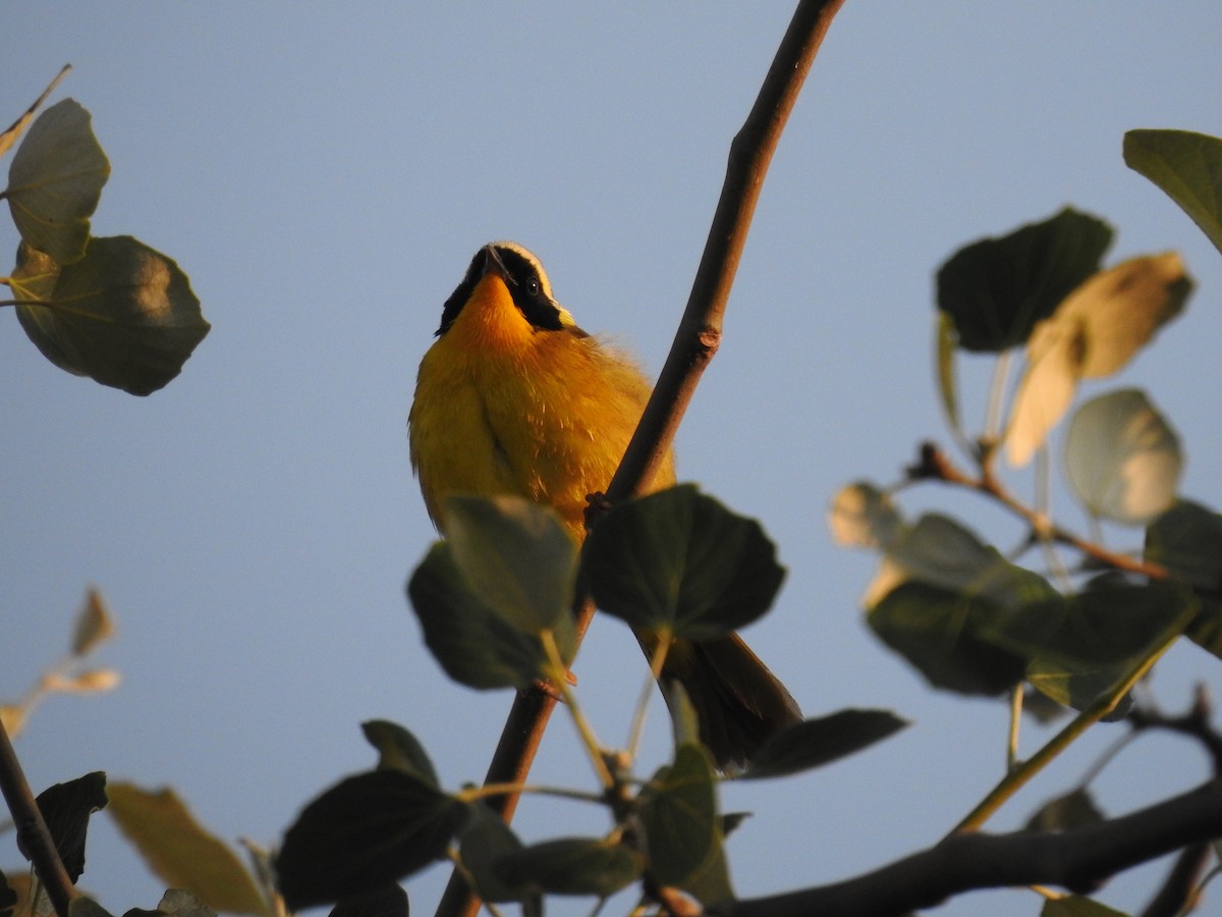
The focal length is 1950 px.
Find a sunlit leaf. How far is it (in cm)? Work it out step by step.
Pixel: (1092, 340)
Opposite edges: (1006, 445), (1174, 255)
Span in pixels = sqrt((1174 - 1006)^2 + (445 - 255)^2) = 254 px
True span: about 4.6 cm
Distance from the camera = focal length * true span / span in pixels = 1950 * 4.6 / 254 = 35.3 cm
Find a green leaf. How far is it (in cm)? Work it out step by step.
Pixel: (1092, 624)
Opposite edges: (982, 636), (1193, 609)
Span in pixels = sqrt((1193 - 982)^2 + (636 - 609)^2) = 213 px
True span: about 3.9 cm
Distance from the camera = focal length * true span / span in pixels = 1950 * 3.9 / 213 = 35.7 cm
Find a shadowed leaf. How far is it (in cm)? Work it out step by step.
Pixel: (682, 564)
Opposite edges: (585, 550), (780, 580)
Span in pixels = sqrt((780 - 585)^2 + (580 - 550)^2) = 197 px
True span: about 3.9 cm
Distance from the camera = focal length * true span / span in pixels = 1950 * 3.9 / 197 = 38.6 cm
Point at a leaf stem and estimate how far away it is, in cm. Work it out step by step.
Pixel: (1061, 742)
Opposite edges: (951, 832), (1178, 635)
Span in pixels = sqrt((1178 - 951)^2 + (832 - 635)^2) = 301 px
True span: about 6.0 cm
Distance from the camera = focal length * true span / span in pixels = 1950 * 6.0 / 301 = 38.9 cm
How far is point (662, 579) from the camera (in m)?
0.388
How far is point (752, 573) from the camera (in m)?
0.387
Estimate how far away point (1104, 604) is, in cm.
35.3
